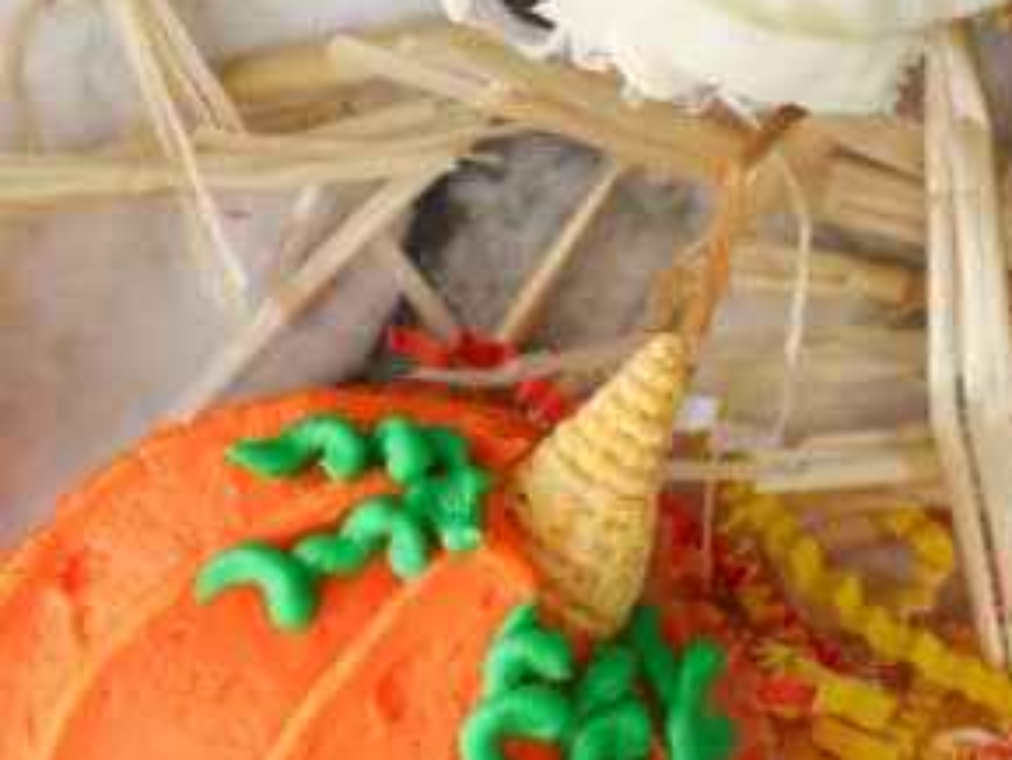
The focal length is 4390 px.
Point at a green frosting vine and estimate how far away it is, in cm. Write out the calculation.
Location: (369, 523)
Edges: (197, 583), (470, 460)
Size in the image = sqrt((470 - 197)**2 + (583 - 460)**2) = 299 px
Physical size ~ 2.6 cm
Depth = focal length * physical size / size in the image = 4390 * 2.6 / 299 = 38.2 cm
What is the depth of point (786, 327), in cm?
43.9
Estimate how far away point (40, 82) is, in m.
0.430
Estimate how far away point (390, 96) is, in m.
0.435
